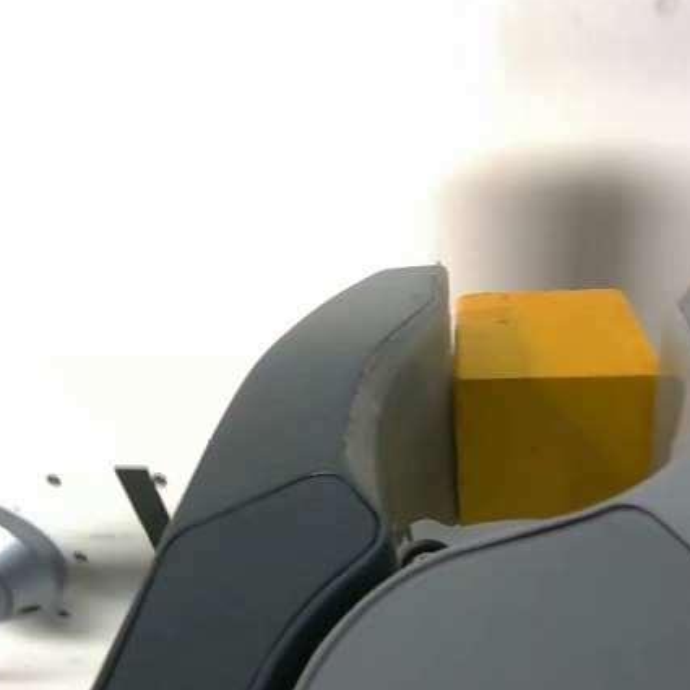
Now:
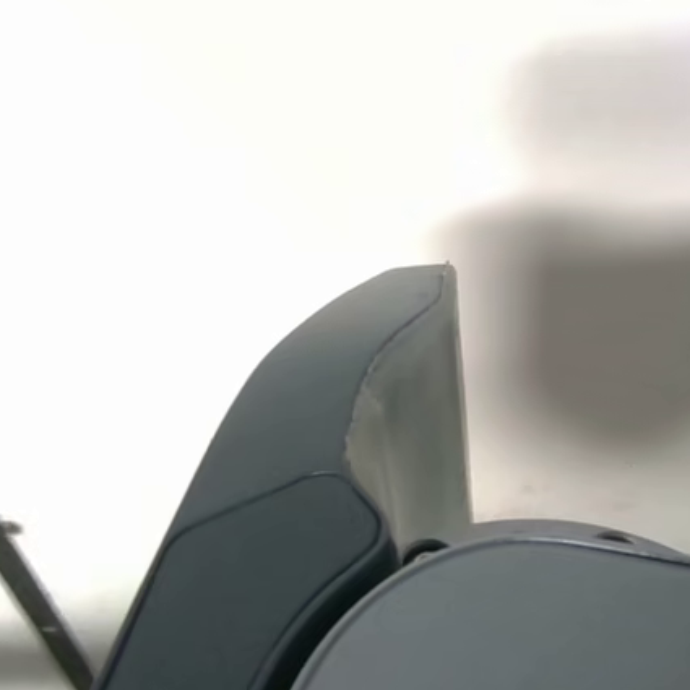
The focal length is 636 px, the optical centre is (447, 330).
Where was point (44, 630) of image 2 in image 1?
hidden
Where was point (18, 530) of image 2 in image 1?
[162, 481]
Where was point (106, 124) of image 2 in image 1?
[307, 160]
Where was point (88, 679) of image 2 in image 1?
hidden
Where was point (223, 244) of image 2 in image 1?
[391, 264]
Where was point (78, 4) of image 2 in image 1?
[301, 62]
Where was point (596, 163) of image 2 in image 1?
out of view
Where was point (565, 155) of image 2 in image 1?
out of view
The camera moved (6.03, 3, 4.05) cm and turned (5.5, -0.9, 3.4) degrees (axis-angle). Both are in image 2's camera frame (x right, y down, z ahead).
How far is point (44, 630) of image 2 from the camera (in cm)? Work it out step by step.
In image 1: hidden, so can't triangulate
Estimated depth ~ 33.6 cm
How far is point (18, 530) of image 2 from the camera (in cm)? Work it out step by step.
In image 1: (162, 481)
Lens distortion: small
With the camera's turn undone = (162, 481) rotated by (-5.5, 0.9, -3.4) degrees = (177, 563)
Disparity in x = 177 - 18 = 159 px
Pixels from centre = 177 - 447 = -270 px
Depth = (focal length * move right - pixels from centre * move ahead) / disparity = (636 * 6.03 - (-270) * 4.05) / 159 = (3835.08 - (-1093.5)) / 159 = 4928.58 / 159 = 31.0 cm
